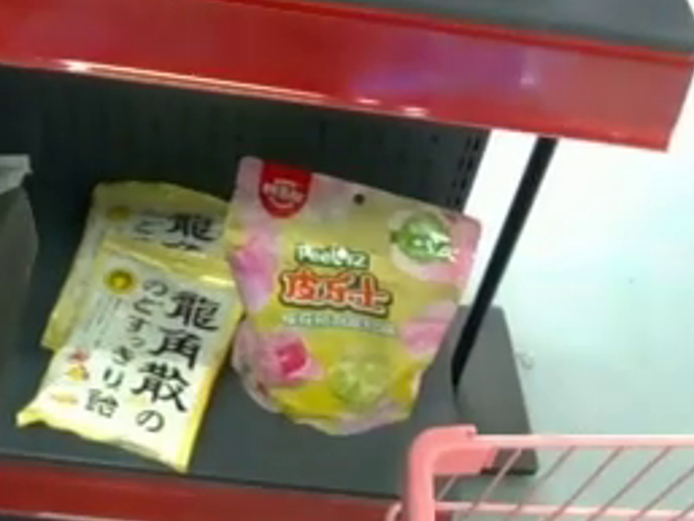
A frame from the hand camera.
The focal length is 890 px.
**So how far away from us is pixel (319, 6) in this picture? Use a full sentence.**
The camera is separated from pixel (319, 6) by 35.9 centimeters.

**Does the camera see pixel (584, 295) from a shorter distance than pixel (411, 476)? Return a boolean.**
False

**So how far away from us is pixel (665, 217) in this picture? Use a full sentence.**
The camera's distance to pixel (665, 217) comes out to 177.7 centimeters.

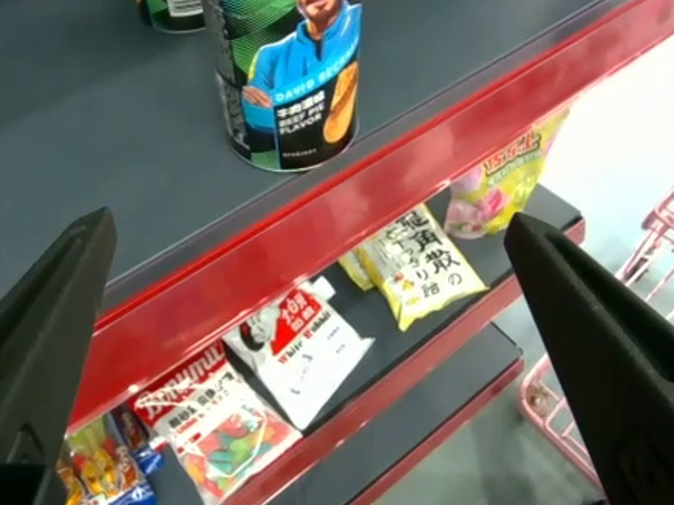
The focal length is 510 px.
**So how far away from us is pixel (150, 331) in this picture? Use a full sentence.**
The camera is separated from pixel (150, 331) by 20.8 centimeters.

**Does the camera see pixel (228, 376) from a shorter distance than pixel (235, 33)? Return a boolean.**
False

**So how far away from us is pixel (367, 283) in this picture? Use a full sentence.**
The camera's distance to pixel (367, 283) comes out to 68.6 centimeters.

